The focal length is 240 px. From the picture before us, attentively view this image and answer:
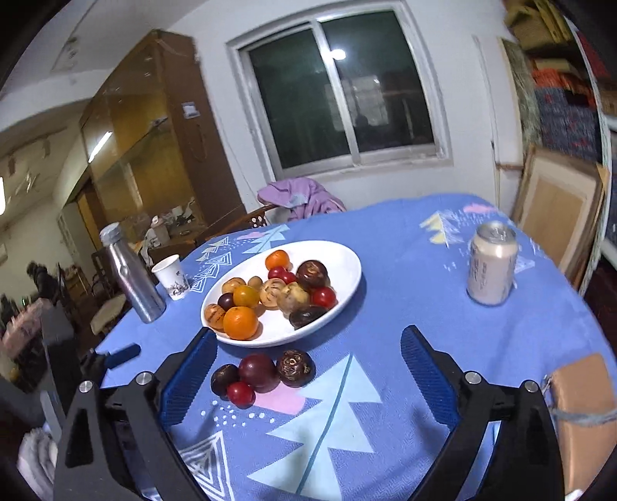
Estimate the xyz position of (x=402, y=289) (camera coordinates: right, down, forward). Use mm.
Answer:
(131, 38, 318)

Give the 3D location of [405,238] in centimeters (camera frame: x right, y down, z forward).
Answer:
(18.4, -4.6, 43.1)

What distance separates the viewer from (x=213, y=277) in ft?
1.70

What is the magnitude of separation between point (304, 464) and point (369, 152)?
1.50 m

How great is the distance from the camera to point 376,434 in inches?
6.34

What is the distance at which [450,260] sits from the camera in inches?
13.29

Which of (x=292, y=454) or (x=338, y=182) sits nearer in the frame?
(x=292, y=454)

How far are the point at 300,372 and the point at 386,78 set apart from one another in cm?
154.5

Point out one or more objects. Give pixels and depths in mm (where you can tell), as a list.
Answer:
- brown fruit (295, 368): 229 mm
- red-purple fruit (258, 372): 223 mm
- white plate (347, 285)
- small tomato (240, 393): 214 mm
- dark fruit (225, 380): 222 mm
- drink can (492, 264): 209 mm

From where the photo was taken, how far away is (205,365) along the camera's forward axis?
3.66 inches

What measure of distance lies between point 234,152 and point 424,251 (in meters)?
1.44

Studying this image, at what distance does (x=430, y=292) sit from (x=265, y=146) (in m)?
1.50

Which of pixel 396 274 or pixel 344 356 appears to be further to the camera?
pixel 396 274

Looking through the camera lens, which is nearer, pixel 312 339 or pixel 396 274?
pixel 312 339

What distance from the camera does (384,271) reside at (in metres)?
0.36

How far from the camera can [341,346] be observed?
0.26 m

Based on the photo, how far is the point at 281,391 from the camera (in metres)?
0.23

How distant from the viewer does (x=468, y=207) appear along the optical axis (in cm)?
44.5
